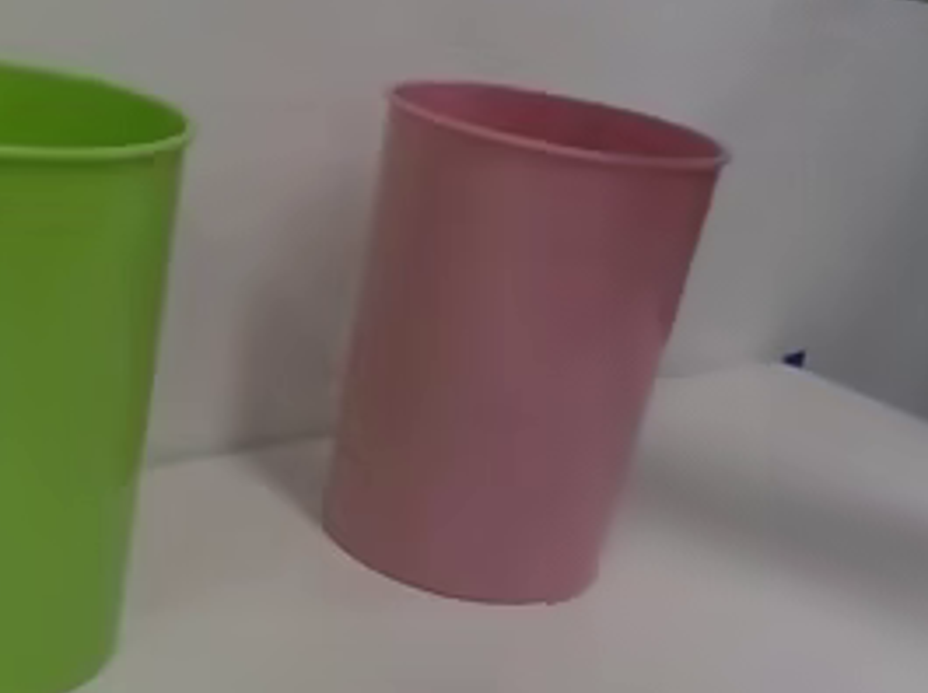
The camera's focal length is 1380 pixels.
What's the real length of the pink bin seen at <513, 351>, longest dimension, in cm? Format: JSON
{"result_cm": 25.0}
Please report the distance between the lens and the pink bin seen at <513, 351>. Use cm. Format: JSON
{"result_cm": 58.6}
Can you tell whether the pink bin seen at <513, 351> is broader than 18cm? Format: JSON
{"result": false}
